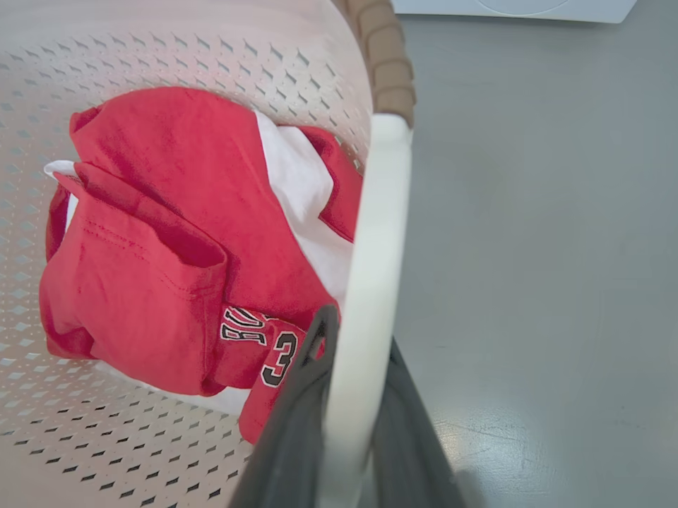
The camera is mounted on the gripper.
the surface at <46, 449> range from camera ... 17.7 centimetres.
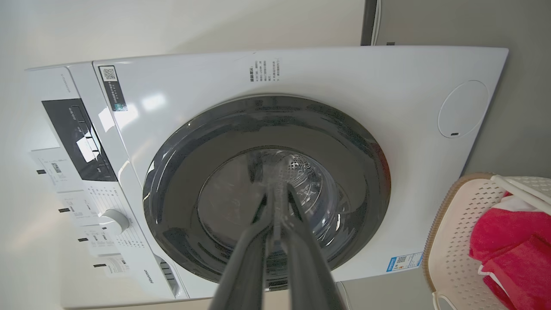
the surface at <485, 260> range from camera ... 35.7 centimetres.
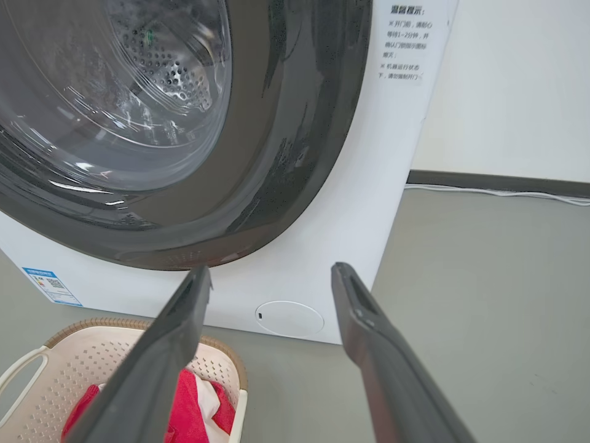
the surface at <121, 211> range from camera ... 32.6 centimetres.
